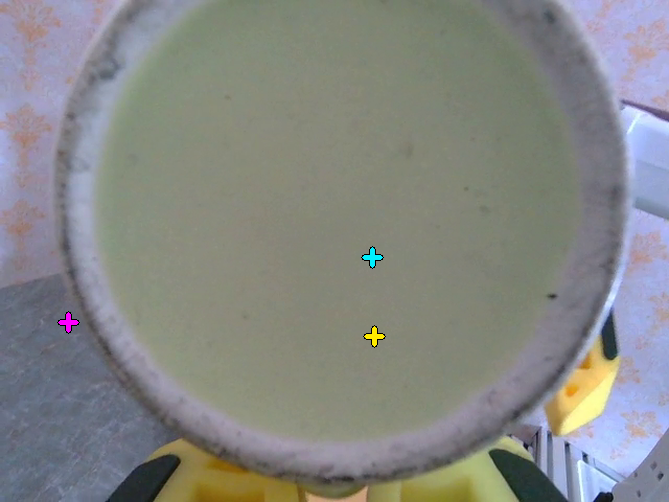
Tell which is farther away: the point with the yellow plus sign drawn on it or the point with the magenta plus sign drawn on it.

point with the magenta plus sign drawn on it

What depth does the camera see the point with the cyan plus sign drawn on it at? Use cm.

5.3

